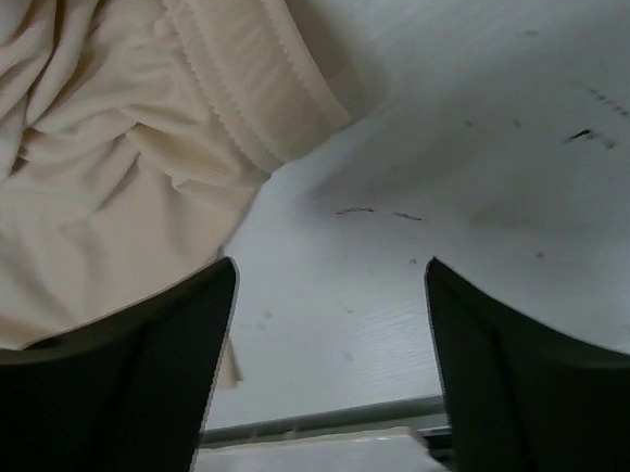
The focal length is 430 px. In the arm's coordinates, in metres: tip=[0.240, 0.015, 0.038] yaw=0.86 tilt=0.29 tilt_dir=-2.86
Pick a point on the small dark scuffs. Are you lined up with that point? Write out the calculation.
Small dark scuffs: pixel (588, 134)
Spot straight below the gripper: (351, 208)
Offset right in the image: about 0.074 m
Offset up in the image: about 0.044 m
Image right, in the arm's axes = (cos(yaw), sin(yaw)) = (cos(0.86), sin(0.86)) = (0.652, 0.758)
Image up, in the arm's axes = (-sin(yaw), cos(yaw)) = (-0.758, 0.652)
Move = offset right * image right + offset up * image up = 0.074 * (0.652, 0.758) + 0.044 * (-0.758, 0.652) = (0.015, 0.085) m
Goal = tip + move = (0.240, 0.015) + (0.015, 0.085) = (0.255, 0.100) m
Length of the move = sqrt(0.015^2 + 0.085^2) = 0.086 m
Lined up (within 0.02 m)? 0.086 >= 0.02, so no
